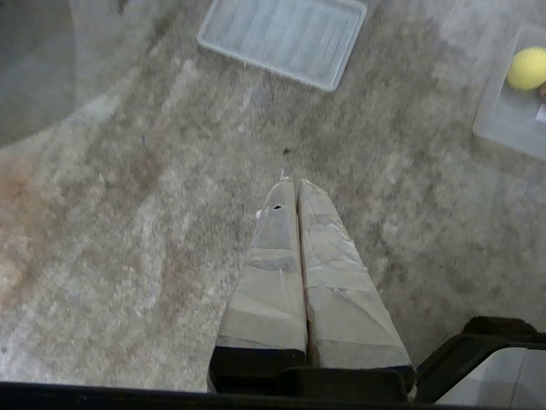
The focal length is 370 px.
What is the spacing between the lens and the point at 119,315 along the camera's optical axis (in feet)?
1.958

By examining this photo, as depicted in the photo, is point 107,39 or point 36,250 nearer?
point 36,250

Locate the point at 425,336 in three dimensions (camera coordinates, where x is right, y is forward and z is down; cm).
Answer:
(24.8, 60.4, 21.4)

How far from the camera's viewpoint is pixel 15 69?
26.23 inches

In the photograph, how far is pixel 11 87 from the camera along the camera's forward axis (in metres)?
0.660

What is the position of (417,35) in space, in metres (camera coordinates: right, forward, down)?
(0.265, 0.690, -0.311)

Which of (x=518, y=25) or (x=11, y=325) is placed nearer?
(x=11, y=325)

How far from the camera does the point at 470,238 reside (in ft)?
2.070

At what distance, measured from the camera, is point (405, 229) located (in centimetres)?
63.1

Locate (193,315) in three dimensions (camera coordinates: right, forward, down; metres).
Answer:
(-0.132, 0.600, 0.181)

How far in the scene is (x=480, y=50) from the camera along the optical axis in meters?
0.687

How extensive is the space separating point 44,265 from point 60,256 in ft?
0.097

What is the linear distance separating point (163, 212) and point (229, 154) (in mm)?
151

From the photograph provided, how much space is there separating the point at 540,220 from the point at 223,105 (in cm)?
58.0

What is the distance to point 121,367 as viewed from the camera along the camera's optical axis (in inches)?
23.00

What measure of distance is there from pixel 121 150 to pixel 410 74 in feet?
1.751

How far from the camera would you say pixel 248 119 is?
656 mm

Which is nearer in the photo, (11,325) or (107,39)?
(11,325)

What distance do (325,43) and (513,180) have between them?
0.408 meters

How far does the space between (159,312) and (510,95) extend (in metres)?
0.717

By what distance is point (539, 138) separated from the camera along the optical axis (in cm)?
63.5
